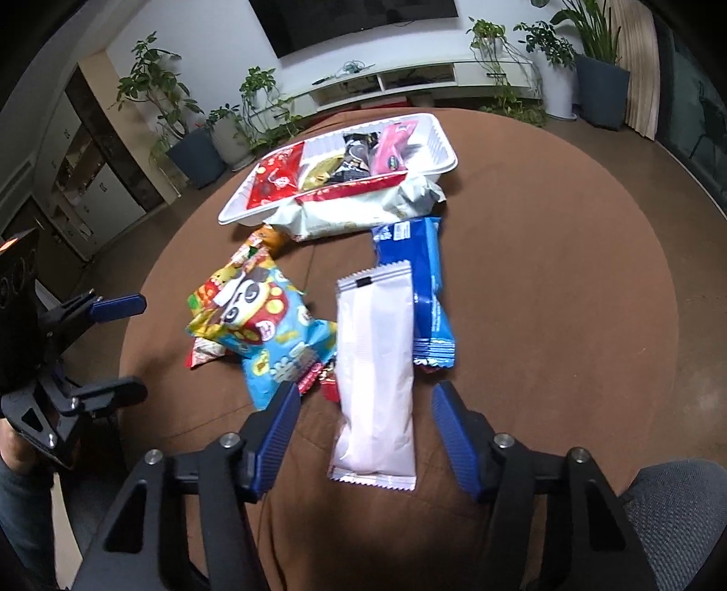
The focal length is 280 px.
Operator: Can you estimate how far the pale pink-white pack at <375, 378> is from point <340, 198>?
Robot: Approximately 7.1 inches.
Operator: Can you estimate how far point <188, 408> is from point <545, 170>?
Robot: Approximately 16.4 inches.
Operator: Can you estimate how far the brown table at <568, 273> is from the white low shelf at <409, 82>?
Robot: Approximately 80.4 inches.
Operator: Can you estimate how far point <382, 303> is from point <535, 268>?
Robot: Approximately 4.9 inches.
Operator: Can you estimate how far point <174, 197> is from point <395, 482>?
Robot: Approximately 131.5 inches.
